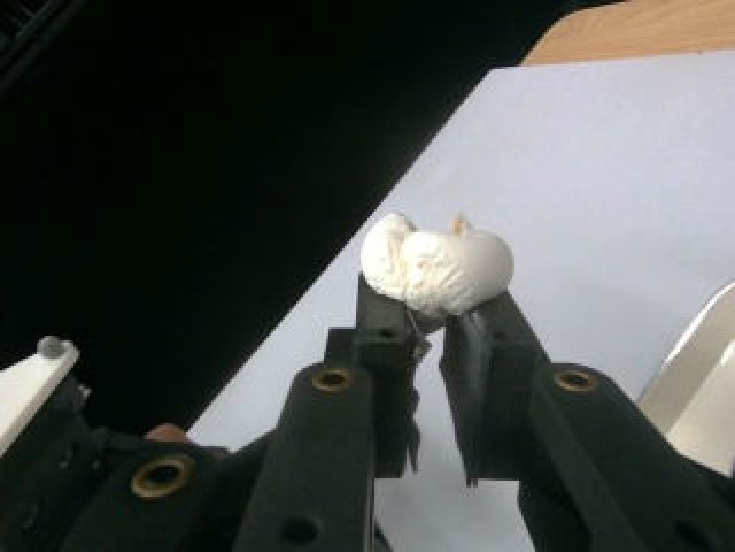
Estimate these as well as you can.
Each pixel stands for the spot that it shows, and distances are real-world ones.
Measure the spot at (524,233) to the spot at (152,399), straight line. No need to be exact.
Answer:
approximately 80 cm
How distant is the spot at (311,139) from the spot at (212,265)? No need to be exact.
Answer:
approximately 27 cm
Tell me the distance from the viewpoint to the spot at (513,355). No need to be exact.
Answer:
approximately 8 cm
What's the distance to the spot at (311,139) from the camera position? No need to be exact.
Answer:
approximately 83 cm
Could you estimate how far the spot at (205,265) is from the camera? No need to be exact.
Answer:
approximately 85 cm
Guess how far the spot at (524,233) is from the lens. No need to be exact.
Answer:
approximately 31 cm
